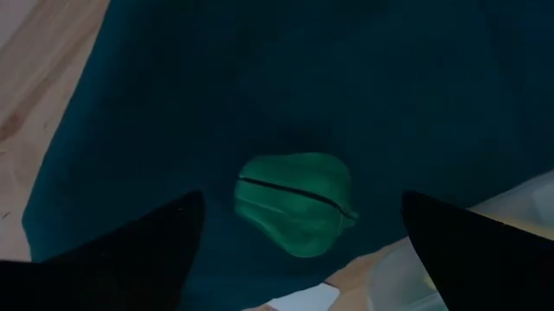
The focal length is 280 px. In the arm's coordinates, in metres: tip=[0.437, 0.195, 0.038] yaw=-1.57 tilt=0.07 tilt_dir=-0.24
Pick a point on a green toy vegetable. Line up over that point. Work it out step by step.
Green toy vegetable: pixel (294, 206)
Spot straight below the gripper: (303, 200)
Error right in the image: about -0.003 m
Error up in the image: about -0.003 m
Image right, in the arm's axes = (cos(yaw), sin(yaw)) = (cos(-1.57), sin(-1.57)) = (0.001, -1.000)
Image up, in the arm's axes = (-sin(yaw), cos(yaw)) = (1.000, 0.001)
Move = error right * image right + error up * image up = -0.003 * (0.001, -1.000) + (-0.003) * (1.000, 0.001) = (-0.003, 0.003) m
Goal = tip + move = (0.437, 0.195) + (-0.003, 0.003) = (0.434, 0.198) m
Distance to move = sqrt((-0.003)^2 + 0.003^2) = 0.004 m
Lined up to begin with (within 0.02 m)? 0.004 < 0.02, so yes
